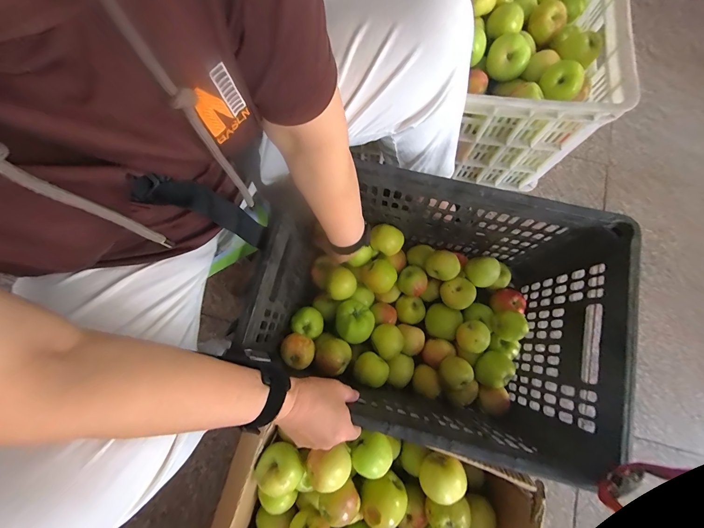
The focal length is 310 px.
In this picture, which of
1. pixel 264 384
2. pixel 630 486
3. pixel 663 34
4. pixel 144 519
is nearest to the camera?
pixel 264 384

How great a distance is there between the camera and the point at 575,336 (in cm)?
47.1

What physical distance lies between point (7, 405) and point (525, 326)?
0.635 metres

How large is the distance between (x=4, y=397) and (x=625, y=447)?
0.556m

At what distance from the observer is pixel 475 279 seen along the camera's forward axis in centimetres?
58.9

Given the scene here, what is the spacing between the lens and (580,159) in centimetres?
76.4

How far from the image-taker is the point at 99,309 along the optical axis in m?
0.297

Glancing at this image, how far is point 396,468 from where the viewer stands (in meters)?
0.520

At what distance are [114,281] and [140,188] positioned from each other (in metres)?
0.120

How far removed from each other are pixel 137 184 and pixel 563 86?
2.115ft

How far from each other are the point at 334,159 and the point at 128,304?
0.854ft

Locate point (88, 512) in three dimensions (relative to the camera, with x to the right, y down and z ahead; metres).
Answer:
(-0.197, 0.186, 0.229)

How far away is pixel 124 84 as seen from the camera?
0.163 m

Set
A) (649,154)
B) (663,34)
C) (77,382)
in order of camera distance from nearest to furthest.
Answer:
1. (77,382)
2. (649,154)
3. (663,34)

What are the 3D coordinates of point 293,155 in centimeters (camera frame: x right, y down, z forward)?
(-6.2, -11.4, 32.0)

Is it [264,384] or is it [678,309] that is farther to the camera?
[678,309]

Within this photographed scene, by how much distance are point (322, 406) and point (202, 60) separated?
324 millimetres

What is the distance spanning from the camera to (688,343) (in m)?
0.649

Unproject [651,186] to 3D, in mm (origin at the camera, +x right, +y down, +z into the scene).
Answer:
(715, -184, 731)

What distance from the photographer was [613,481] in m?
0.341

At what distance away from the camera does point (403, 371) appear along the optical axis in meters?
0.582

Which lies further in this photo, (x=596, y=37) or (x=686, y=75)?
(x=686, y=75)

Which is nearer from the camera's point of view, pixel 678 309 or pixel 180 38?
pixel 180 38
